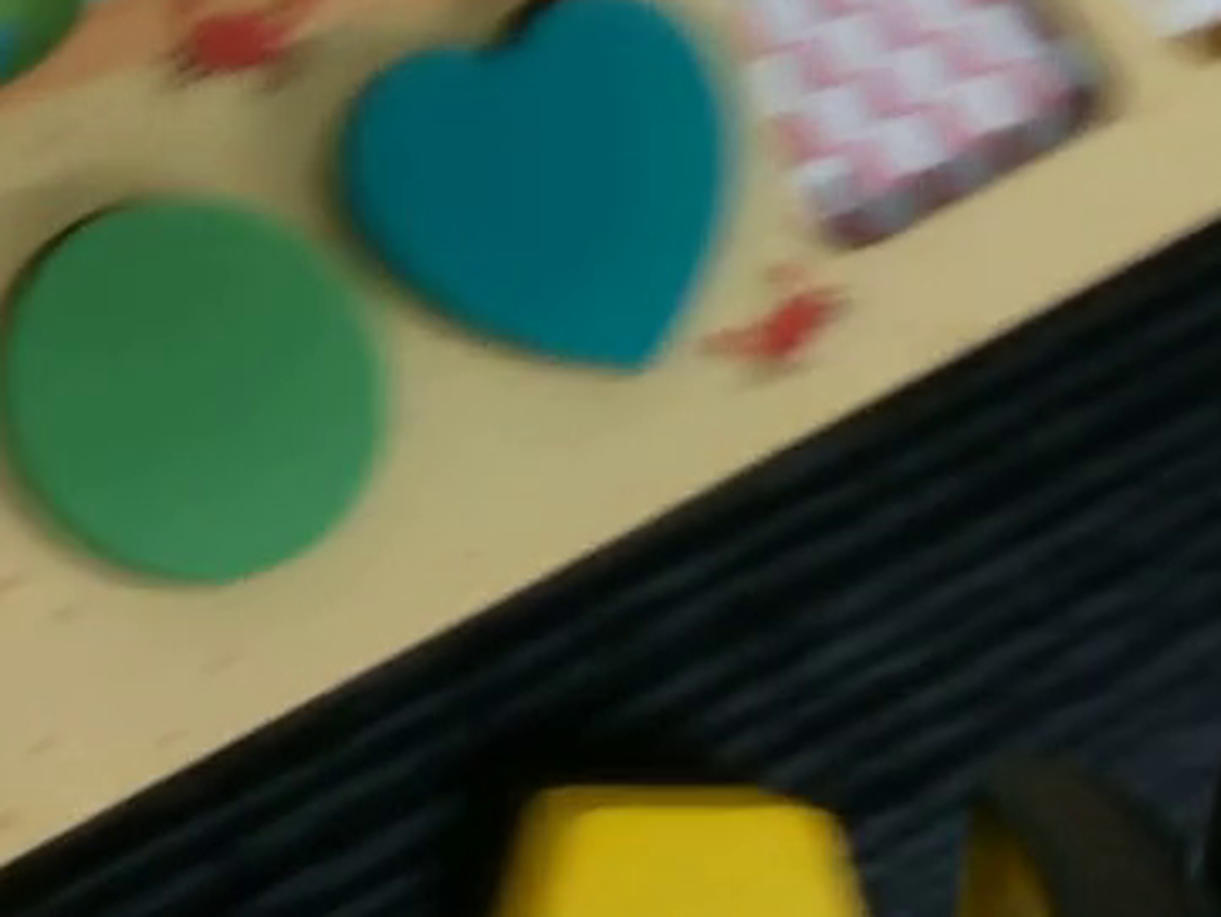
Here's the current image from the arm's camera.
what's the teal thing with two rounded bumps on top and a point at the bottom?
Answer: a heart-shaped piece
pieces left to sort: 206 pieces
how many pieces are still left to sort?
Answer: there are 206 pieces left to sort.
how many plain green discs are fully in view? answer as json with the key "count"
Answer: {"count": 1}
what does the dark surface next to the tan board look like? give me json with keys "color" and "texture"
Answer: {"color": "black", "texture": "ribbed"}
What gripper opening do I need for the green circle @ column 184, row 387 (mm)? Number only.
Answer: 32
